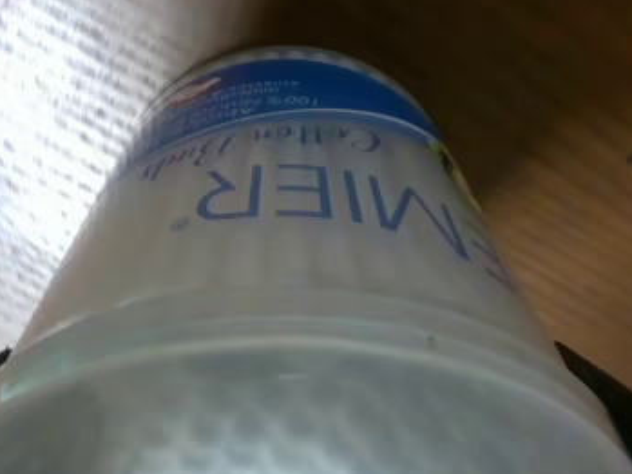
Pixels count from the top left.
Q: Does the white round container located at (285, 359) lie closer than 6 cm to the tips of the claw? Return a boolean.
A: true
